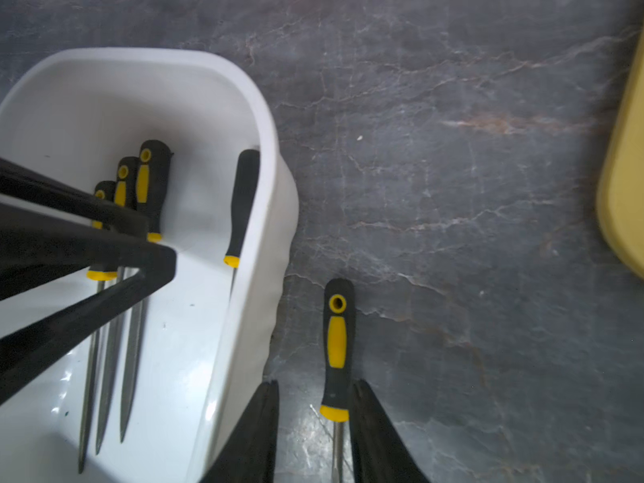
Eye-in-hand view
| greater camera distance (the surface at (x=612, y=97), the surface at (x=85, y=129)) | The surface at (x=85, y=129) |
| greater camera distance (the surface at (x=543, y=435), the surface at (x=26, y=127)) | The surface at (x=26, y=127) |
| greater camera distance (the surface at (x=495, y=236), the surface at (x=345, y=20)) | The surface at (x=345, y=20) |
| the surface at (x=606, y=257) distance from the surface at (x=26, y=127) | 29.3 cm |
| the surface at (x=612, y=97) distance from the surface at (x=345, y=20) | 14.2 cm |
